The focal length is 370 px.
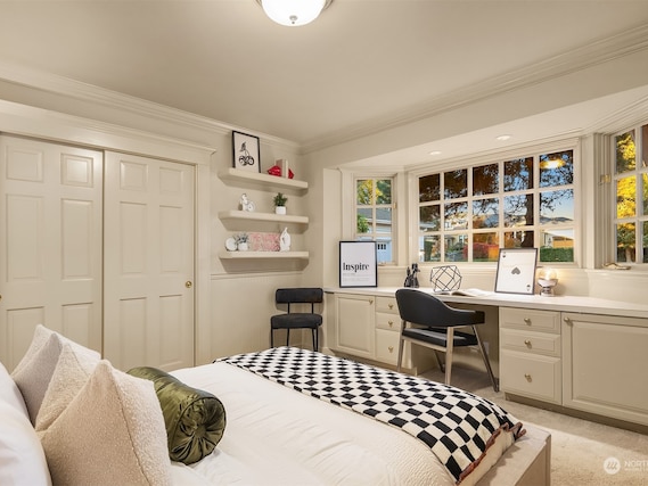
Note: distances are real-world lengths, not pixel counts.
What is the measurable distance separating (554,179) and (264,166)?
2840 mm

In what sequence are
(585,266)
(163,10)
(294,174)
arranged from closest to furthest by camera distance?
(163,10)
(585,266)
(294,174)

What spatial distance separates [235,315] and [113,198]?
1569 millimetres

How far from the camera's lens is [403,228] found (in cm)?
416

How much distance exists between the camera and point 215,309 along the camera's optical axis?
3.59 metres

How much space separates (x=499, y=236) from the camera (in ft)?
11.7

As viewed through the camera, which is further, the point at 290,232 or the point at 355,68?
the point at 290,232

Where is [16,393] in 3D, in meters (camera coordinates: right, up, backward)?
(-0.88, -0.43, -1.05)

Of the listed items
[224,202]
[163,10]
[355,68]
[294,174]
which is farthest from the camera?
[294,174]

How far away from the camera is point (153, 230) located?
3186 mm

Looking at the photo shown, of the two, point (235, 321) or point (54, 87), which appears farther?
point (235, 321)

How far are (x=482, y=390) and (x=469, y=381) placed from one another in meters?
0.21

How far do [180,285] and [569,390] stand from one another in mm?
3177

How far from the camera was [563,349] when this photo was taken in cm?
253

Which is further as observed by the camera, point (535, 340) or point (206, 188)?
point (206, 188)

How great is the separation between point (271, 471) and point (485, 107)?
2.88 meters

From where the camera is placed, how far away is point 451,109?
3.06 metres

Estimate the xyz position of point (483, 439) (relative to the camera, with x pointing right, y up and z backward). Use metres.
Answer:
(0.58, -0.71, -1.32)

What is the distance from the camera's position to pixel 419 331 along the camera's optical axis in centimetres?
319

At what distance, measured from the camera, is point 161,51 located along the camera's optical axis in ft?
7.59

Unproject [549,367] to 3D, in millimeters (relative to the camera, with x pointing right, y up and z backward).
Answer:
(1595, -878, -2589)

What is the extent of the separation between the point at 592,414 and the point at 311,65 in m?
3.05

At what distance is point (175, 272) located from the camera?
333cm
